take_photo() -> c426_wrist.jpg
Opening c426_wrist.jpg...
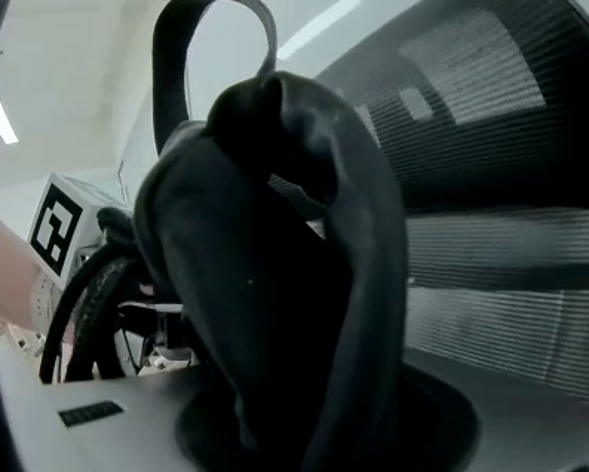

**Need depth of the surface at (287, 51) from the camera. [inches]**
15.1 inches or so.

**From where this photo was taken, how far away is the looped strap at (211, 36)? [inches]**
I'd estimate 22.9 inches.

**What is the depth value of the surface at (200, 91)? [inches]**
I'd estimate 27.8 inches.

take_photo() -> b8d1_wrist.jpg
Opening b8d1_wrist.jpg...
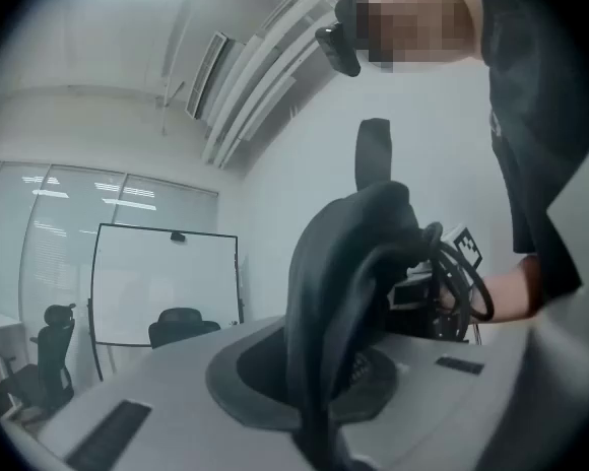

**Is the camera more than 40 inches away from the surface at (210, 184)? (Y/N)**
Y

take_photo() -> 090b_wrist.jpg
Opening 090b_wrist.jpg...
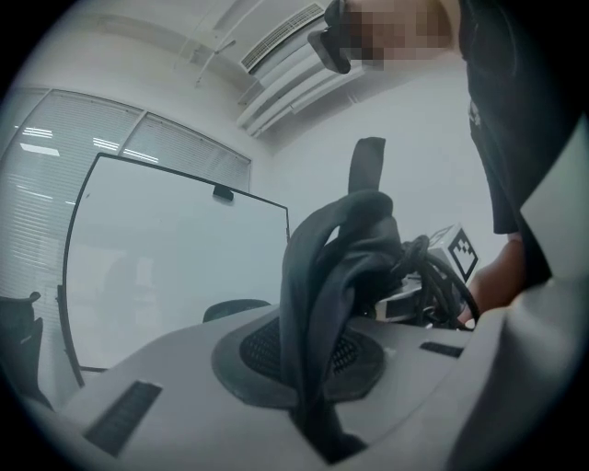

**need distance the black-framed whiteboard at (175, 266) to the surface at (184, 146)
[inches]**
I'd say 39.9 inches.

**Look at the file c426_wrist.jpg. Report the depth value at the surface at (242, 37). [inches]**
Its depth is about 18.8 inches.

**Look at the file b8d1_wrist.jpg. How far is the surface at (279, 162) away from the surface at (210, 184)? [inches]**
I get 38.2 inches.

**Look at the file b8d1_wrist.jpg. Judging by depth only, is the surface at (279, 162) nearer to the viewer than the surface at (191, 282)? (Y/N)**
N

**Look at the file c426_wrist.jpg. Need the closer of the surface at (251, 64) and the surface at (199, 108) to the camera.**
Closer: the surface at (251, 64)

